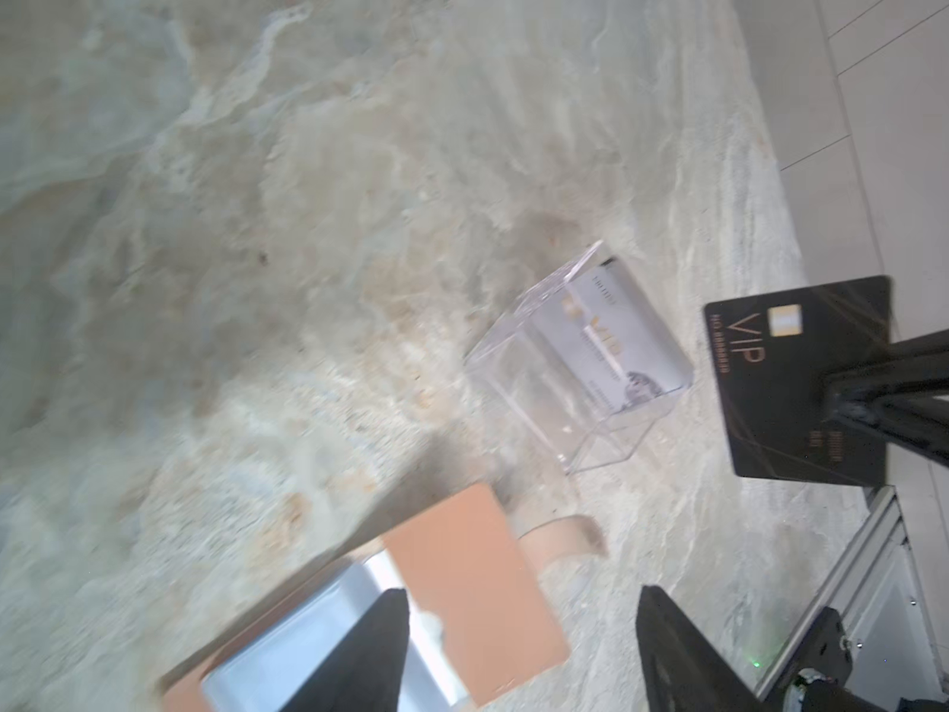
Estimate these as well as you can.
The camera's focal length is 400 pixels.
(1) To swap the black rectangular VIP card near column 799, row 377 and the pale card near column 614, row 345, which way should someone at the camera slide the black rectangular VIP card near column 799, row 377, left or right?
Solution: left
(2) From the camera's view, which side of the pale card near column 614, row 345 should I push, left or right, to slide it away from the black rectangular VIP card near column 799, row 377?
Solution: right
(3) In a depth map coloured red for near and blue for far, would the pale card near column 614, row 345 be redder than the black rectangular VIP card near column 799, row 377?
Solution: no
